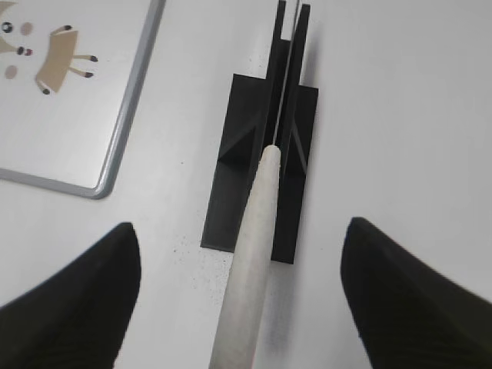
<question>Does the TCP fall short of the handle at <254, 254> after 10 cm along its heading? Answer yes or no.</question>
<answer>no</answer>
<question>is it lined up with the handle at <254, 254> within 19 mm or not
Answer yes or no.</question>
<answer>no</answer>
